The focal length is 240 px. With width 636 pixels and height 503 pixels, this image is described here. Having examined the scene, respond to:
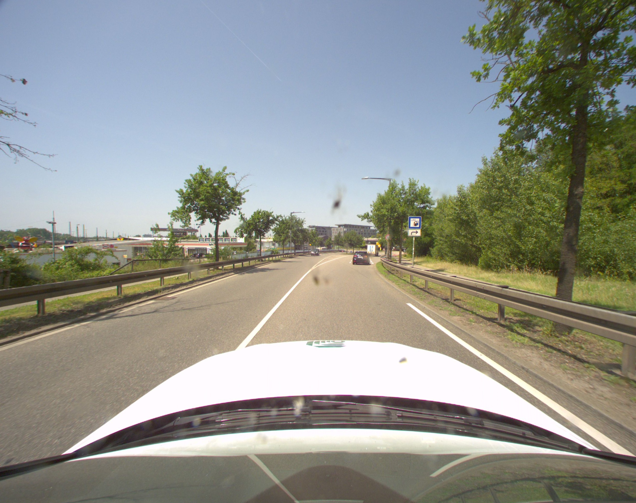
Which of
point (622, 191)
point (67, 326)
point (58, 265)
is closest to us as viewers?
point (67, 326)

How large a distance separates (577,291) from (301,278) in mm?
10509

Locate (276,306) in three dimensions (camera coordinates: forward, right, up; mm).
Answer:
(6488, -1247, -1522)

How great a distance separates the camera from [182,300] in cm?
734

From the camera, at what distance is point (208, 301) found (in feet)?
23.8

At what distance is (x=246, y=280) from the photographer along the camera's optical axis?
11.9 meters

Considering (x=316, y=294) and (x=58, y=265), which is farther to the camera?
(x=58, y=265)

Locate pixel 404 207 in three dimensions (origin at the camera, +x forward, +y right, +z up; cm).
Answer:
(1477, 511, 259)

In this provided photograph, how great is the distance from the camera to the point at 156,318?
18.0 ft

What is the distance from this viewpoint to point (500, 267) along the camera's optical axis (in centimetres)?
1245

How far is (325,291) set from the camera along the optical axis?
8923 mm

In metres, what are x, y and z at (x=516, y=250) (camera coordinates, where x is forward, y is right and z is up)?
(12.41, 10.10, -0.03)

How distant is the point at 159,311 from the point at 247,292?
2.97m

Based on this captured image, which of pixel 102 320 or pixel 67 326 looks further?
pixel 102 320

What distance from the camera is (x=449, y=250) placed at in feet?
75.4

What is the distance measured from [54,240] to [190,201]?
46.9ft

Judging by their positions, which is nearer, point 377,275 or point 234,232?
point 377,275

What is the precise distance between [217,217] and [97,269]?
6.54 metres

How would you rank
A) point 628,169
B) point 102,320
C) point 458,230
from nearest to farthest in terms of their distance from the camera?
point 102,320 < point 458,230 < point 628,169

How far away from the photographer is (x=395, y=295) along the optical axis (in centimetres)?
809

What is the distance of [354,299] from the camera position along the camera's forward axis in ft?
24.4

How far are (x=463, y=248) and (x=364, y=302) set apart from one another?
15.4 m

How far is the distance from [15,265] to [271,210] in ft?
66.6
